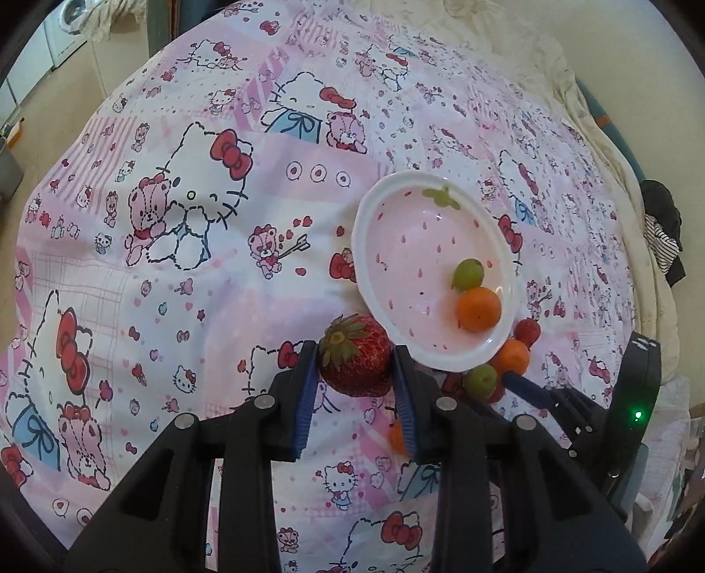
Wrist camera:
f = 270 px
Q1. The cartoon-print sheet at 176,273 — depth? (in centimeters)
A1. 15.4

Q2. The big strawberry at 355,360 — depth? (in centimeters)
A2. 10.4

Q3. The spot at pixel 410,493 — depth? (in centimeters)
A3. 16.8

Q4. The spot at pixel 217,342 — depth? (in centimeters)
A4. 16.1

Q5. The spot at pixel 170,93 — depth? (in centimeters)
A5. 16.6

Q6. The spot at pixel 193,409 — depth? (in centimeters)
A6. 14.5

